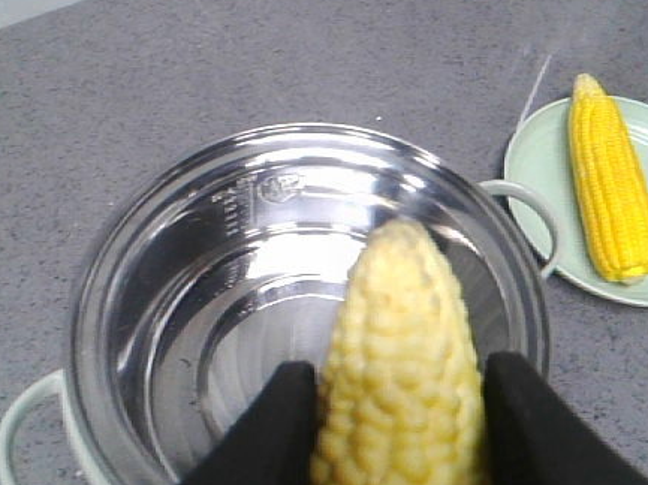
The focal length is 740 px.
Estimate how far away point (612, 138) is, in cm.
57.5
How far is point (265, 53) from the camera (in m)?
0.640
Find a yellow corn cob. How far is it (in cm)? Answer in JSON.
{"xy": [620, 223], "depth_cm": 54.1}
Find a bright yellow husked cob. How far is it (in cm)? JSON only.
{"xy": [410, 394], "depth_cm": 10.0}
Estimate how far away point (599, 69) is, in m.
0.693
